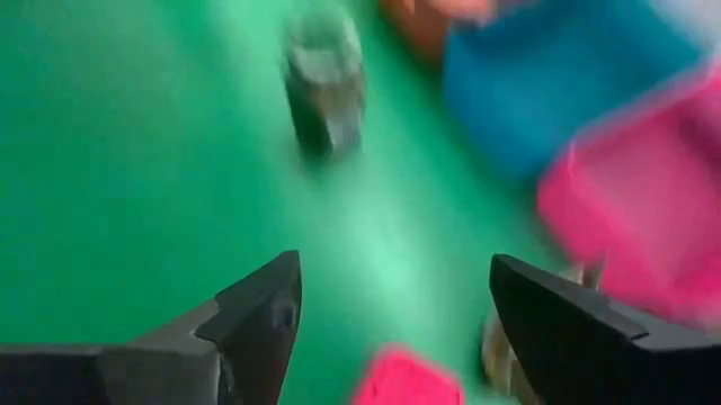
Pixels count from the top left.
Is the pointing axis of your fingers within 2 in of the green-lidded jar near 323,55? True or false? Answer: False
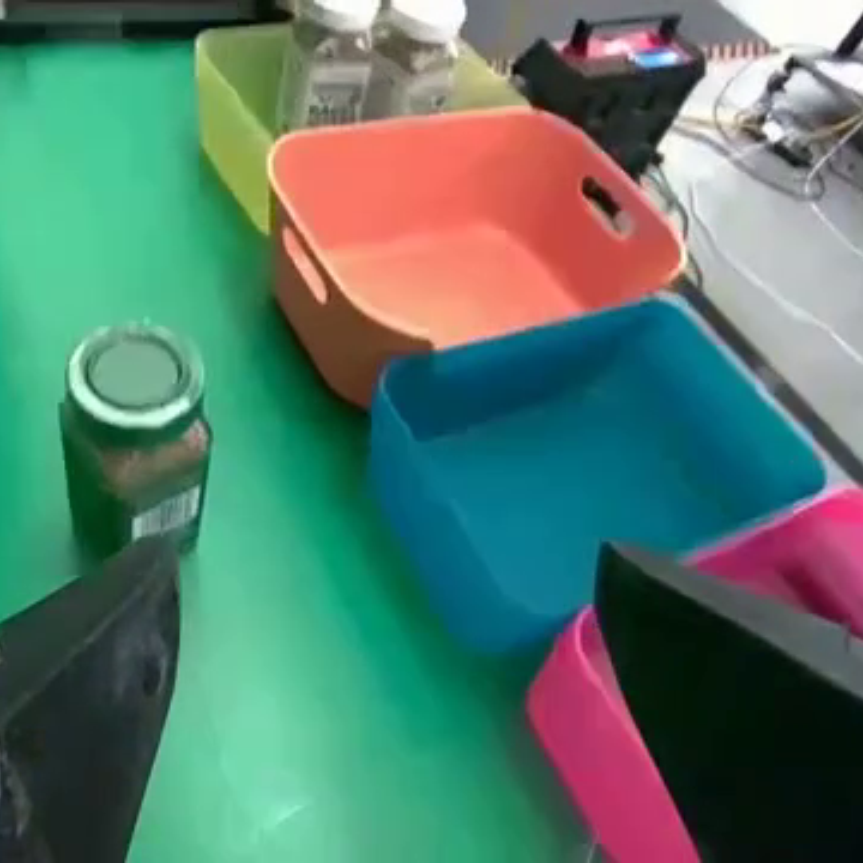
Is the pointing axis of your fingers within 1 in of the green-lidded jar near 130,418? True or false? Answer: False
